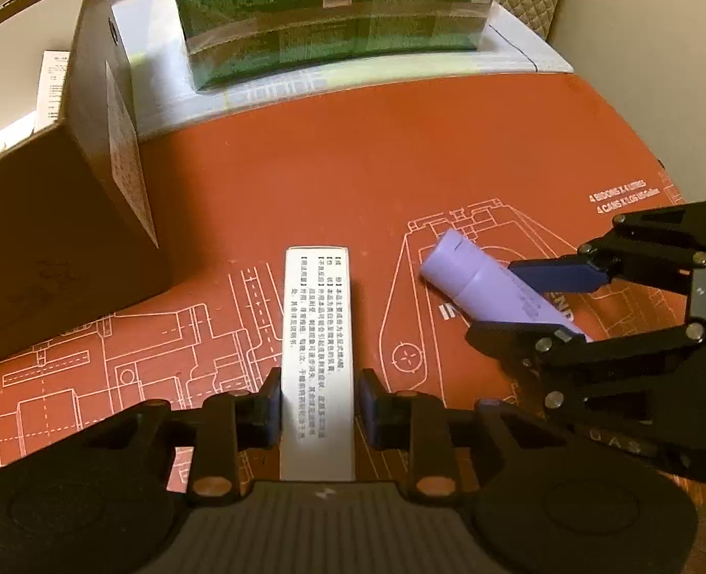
How far away does the surface at 283,51 sit from the point where this was shot (mm)?
Around 247 millimetres.
Is the table at 388,163 or the white carton at 319,327 the nearer one?
The white carton.
Which is the more distant of the surface at 187,143 and the brown box at 29,265?
The surface at 187,143.
Is the surface at 506,204 in excess of 420 millimetres from the lens? True or false?
False.
Tell me: the surface at 140,246 or the surface at 553,373, which is nearer the camera?
The surface at 553,373.
